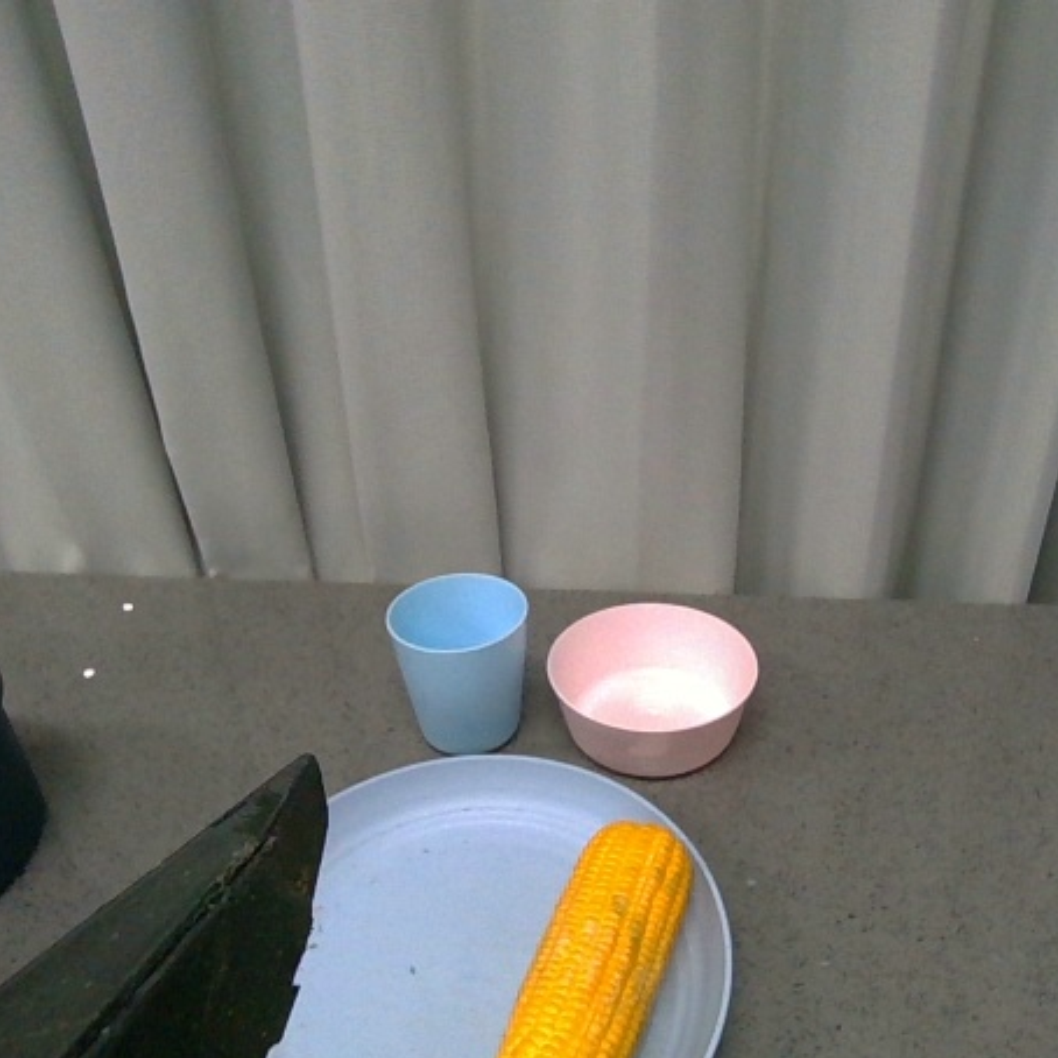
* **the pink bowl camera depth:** 581 mm
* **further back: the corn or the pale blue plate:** the pale blue plate
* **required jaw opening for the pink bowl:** 115 mm
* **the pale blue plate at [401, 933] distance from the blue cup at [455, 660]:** 135 mm
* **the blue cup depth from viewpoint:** 484 mm
